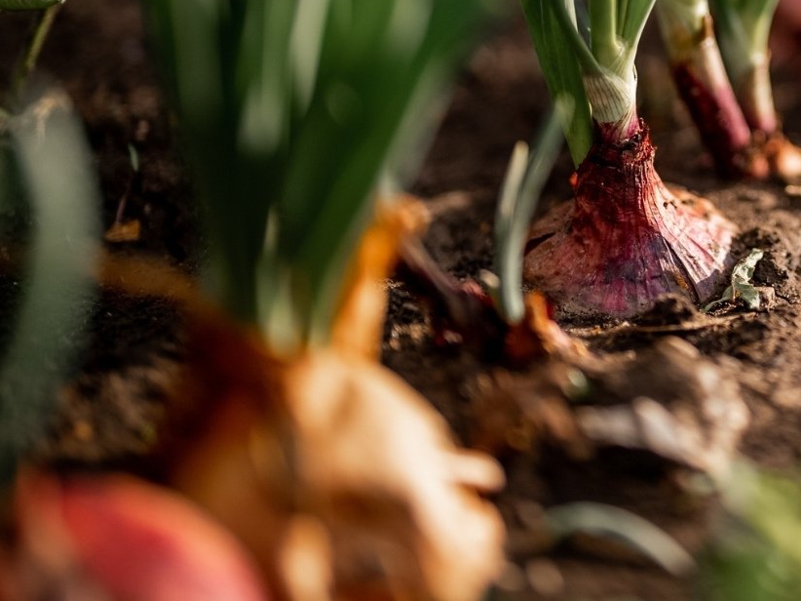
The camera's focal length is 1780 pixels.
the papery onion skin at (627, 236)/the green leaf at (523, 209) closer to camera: green leaf
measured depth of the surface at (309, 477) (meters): 0.377
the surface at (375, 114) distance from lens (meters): 0.377
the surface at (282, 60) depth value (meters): 0.381
